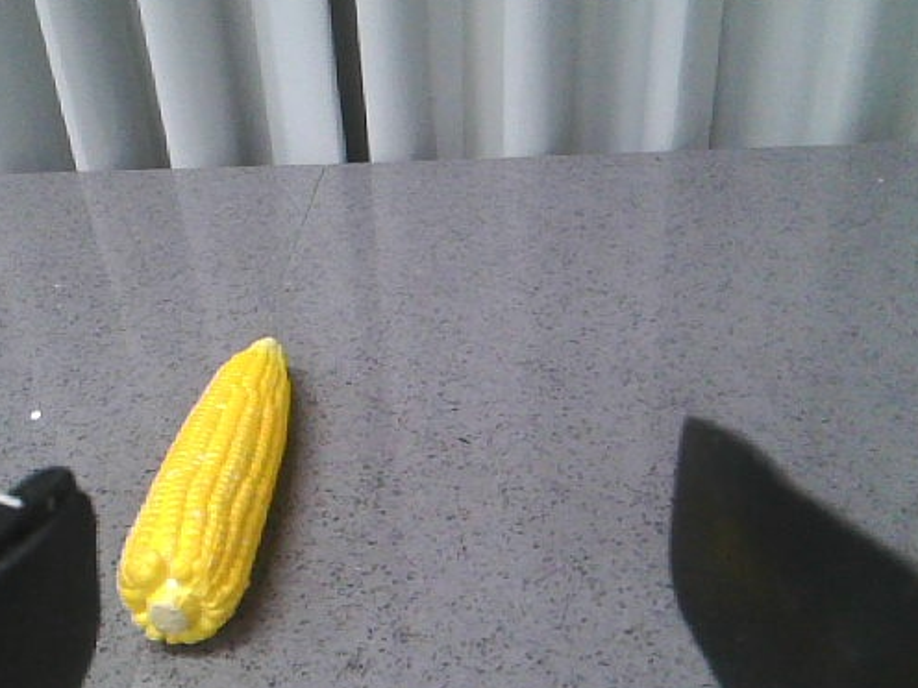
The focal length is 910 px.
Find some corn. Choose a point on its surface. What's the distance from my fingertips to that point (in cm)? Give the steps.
Where the fingertips would meet: pixel (394, 526), depth: about 11.7 cm
Corn: pixel (215, 489), depth: about 36.5 cm
Ahead = object depth - fingertip depth = 36.5 - 11.7 = 24.8 cm
Right of the fingertips: about -6.5 cm
Down from the fingertips: about 5.3 cm
Total distance = sqrt(ahead^2 + right^2 + down^2) = sqrt(24.8^2 + (-6.5)^2 + 5.3^2) = 26.2 cm
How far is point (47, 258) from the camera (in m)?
0.662
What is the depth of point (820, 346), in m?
0.494
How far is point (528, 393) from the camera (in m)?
0.479
